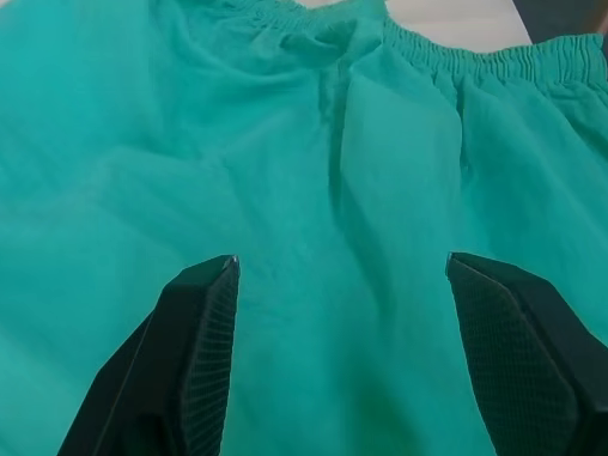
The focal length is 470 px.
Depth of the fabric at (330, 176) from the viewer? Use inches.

Around 7.1 in.

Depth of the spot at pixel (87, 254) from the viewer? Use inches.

Around 6.1 in.

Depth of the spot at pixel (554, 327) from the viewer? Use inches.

Around 2.7 in.

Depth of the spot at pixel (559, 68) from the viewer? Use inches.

Around 8.7 in.

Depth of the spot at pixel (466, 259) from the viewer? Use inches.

Around 4.0 in.

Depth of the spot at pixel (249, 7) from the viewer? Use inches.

Around 9.4 in.

